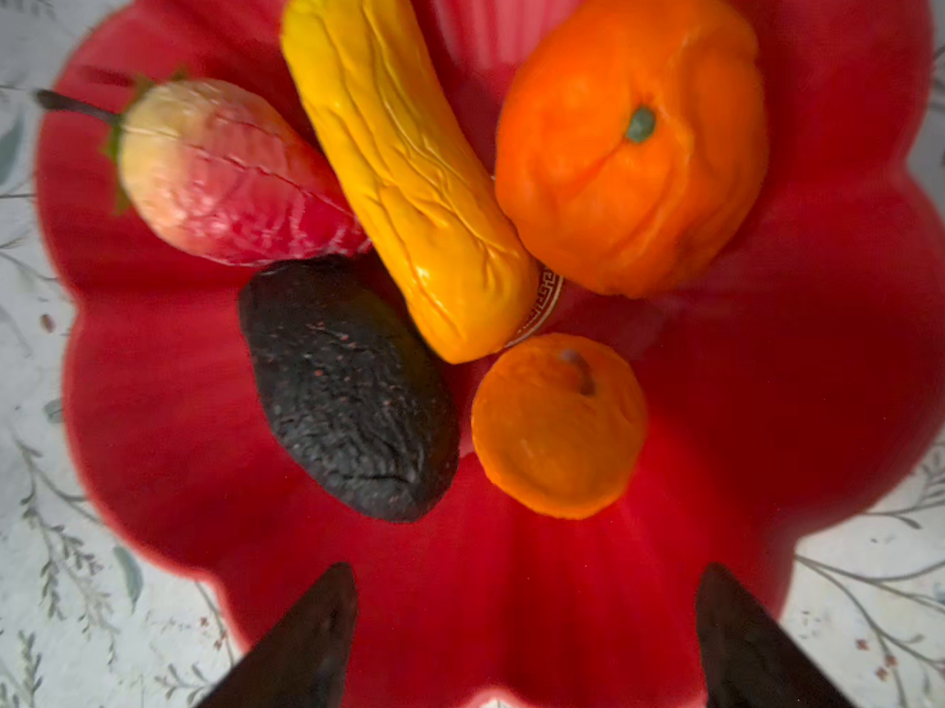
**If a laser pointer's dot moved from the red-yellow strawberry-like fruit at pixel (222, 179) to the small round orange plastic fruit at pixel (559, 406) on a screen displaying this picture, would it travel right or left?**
Right.

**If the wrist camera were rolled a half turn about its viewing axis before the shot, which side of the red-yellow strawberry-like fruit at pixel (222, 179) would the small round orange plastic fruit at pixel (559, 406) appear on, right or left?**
Left.

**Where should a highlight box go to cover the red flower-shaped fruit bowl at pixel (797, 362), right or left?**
Right.

